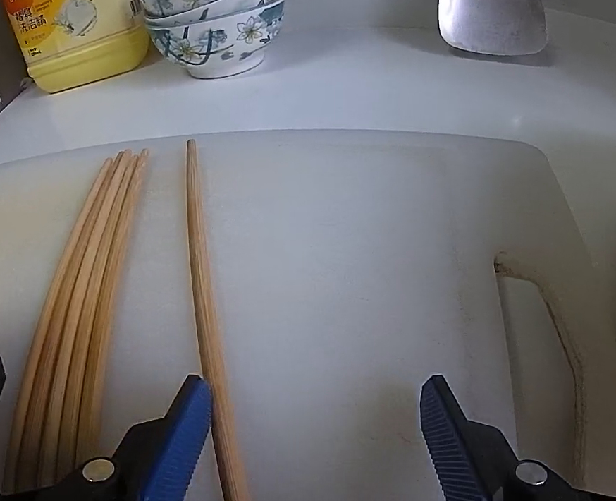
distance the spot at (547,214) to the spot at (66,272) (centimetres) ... 22
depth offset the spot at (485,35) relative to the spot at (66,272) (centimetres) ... 14
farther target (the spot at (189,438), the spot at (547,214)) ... spot at (547,214)
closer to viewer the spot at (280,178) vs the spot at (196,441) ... spot at (196,441)
